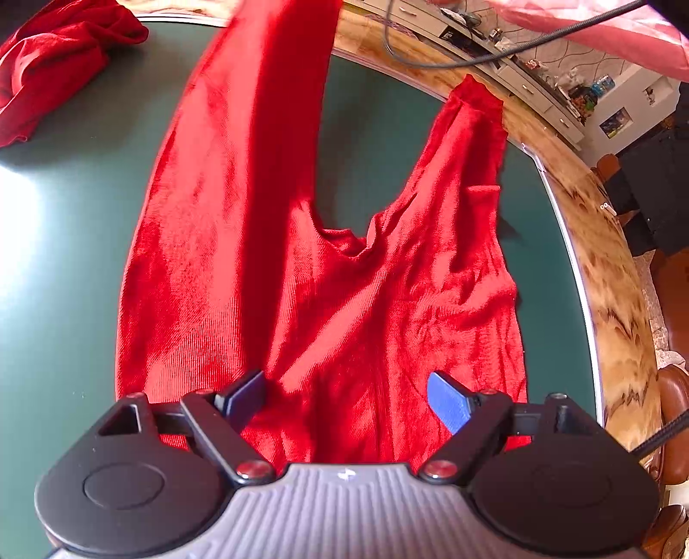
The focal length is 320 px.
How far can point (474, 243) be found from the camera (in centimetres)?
25.3

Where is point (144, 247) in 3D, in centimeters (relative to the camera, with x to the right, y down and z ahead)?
(-10.4, -2.5, 14.1)

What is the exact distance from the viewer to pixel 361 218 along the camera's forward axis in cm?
21.1

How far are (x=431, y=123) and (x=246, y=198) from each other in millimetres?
246

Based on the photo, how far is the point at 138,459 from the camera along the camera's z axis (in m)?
0.05

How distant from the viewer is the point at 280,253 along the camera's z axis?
17.1cm

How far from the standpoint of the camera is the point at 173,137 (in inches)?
6.56

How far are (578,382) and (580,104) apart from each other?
259.3cm

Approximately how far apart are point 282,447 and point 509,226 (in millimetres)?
291

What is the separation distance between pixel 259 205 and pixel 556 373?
29.2cm

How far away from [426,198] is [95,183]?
228mm

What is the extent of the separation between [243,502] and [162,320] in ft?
0.36

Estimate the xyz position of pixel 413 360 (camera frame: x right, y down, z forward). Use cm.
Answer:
(4.1, 3.9, 19.2)

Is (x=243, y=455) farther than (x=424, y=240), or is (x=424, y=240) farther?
(x=424, y=240)

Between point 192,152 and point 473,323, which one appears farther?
point 473,323

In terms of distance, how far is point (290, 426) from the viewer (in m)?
0.14

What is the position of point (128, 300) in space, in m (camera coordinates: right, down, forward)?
(-0.104, 0.002, 0.129)

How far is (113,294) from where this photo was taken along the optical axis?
0.13 metres

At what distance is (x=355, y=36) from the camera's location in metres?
0.34

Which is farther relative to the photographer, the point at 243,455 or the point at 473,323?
the point at 473,323

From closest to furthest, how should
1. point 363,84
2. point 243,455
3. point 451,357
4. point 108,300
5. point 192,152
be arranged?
1. point 243,455
2. point 108,300
3. point 192,152
4. point 451,357
5. point 363,84

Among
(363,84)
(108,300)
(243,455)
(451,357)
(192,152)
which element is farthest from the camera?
(363,84)

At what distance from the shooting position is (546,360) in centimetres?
25.5
